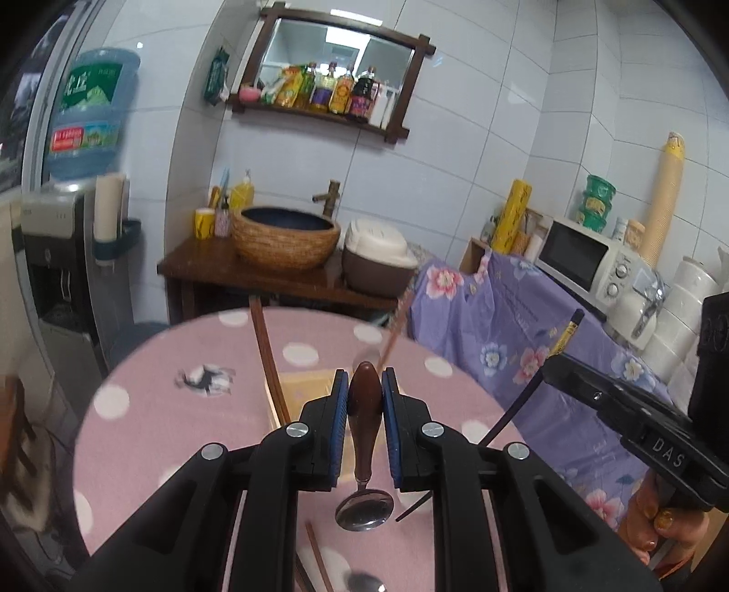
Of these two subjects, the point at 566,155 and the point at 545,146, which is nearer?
the point at 566,155

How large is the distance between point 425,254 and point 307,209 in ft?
1.754

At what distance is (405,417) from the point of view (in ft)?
0.276

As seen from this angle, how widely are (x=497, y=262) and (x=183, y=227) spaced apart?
1.285m

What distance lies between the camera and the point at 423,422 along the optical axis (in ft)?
0.270

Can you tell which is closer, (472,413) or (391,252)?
(472,413)

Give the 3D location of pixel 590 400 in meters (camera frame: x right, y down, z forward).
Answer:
(0.115, 0.048, 0.102)

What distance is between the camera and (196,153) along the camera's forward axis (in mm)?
755

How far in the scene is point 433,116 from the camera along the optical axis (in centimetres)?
101.5

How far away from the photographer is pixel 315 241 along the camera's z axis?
81.8cm

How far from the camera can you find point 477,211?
1.285 m

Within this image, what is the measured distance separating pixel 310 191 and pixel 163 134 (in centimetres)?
66.9

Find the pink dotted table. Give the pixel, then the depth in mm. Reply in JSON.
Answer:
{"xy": [151, 433], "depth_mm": 277}

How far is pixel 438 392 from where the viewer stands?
545mm

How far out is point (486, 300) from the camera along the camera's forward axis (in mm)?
1004

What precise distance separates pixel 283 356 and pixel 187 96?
0.803m

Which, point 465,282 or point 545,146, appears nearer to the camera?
point 465,282

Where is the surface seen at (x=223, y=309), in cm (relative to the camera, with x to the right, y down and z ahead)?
(-51.3, 1.3, 92.1)
